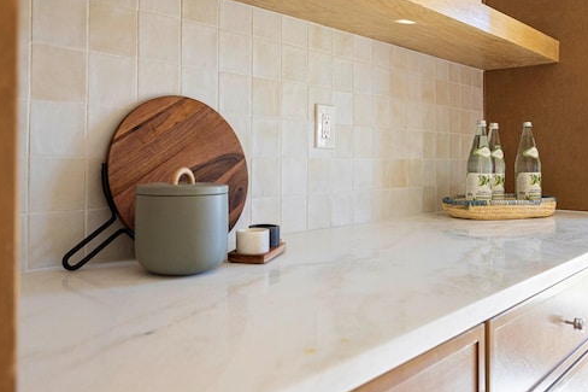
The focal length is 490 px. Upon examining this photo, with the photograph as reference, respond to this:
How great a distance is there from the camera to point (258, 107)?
1146 mm

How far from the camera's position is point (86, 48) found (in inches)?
33.9

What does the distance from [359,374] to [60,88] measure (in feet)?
2.24

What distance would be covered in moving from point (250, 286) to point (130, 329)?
22 cm

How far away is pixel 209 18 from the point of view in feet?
3.42

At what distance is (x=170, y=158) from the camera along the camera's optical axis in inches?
37.1

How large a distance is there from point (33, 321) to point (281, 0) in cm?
83

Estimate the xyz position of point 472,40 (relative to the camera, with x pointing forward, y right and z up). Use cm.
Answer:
(147, 54, 47)

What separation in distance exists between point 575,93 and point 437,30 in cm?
79

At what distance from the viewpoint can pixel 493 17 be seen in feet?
4.51

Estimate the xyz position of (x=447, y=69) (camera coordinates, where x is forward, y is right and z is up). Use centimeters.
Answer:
(177, 55, 46)

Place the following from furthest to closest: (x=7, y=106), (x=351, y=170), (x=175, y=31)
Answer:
(x=351, y=170), (x=175, y=31), (x=7, y=106)

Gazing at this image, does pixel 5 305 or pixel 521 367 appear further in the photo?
pixel 521 367

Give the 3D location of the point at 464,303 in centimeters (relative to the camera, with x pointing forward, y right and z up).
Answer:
(64, 22, -14)

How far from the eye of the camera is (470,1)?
50.2 inches

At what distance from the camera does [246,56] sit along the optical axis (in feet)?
3.66

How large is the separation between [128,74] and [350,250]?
56cm

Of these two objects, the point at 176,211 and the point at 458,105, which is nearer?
the point at 176,211

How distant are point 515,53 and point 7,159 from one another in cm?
174

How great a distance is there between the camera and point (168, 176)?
0.94 meters

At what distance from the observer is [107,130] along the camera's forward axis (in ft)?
2.91

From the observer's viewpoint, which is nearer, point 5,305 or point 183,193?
point 5,305

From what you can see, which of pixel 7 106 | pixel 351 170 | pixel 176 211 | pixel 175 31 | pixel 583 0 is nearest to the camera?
pixel 7 106
